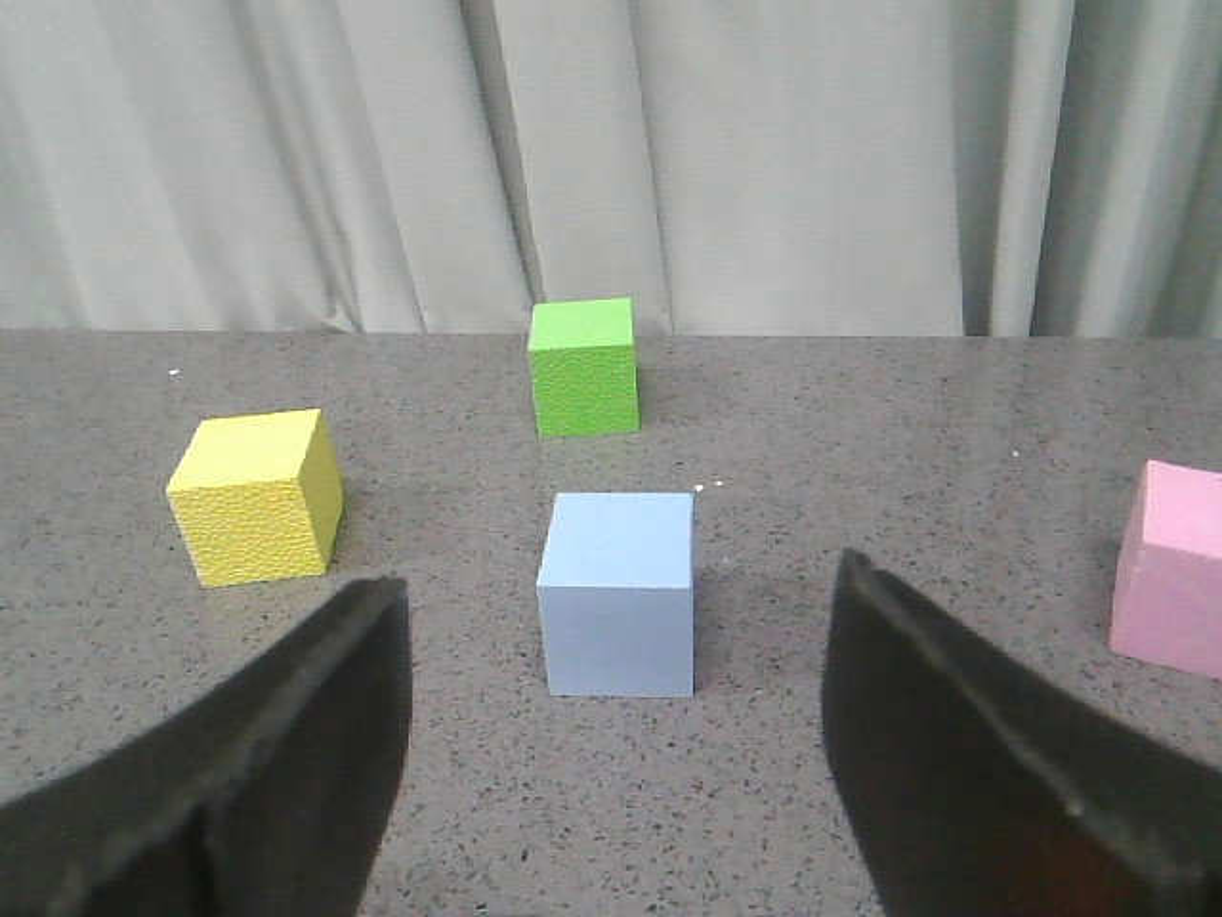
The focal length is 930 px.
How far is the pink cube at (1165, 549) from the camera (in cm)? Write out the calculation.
Physical size ~ 8.2 cm
Endpoints: (1165, 463), (1165, 665)
Size in pixels = 665 - 463 = 202 px
Distance from the camera = focal length * physical size / size in pixels = 930 * 8.2 / 202 = 37.8 cm
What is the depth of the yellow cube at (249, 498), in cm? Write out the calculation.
Physical size ~ 8.7 cm
Endpoints: (170, 508), (343, 488)
Size in pixels = sqrt((343 - 170)**2 + (508 - 488)**2) = 174 px
Distance from the camera = focal length * physical size / size in pixels = 930 * 8.7 / 174 = 46.5 cm
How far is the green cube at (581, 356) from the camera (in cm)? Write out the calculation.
Physical size ~ 8.0 cm
Endpoints: (578, 302), (587, 434)
Size in pixels = sqrt((587 - 578)**2 + (434 - 302)**2) = 132 px
Distance from the camera = focal length * physical size / size in pixels = 930 * 8.0 / 132 = 56.4 cm
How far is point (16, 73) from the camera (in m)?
0.633
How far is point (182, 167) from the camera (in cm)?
65.2
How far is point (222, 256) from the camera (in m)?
0.686
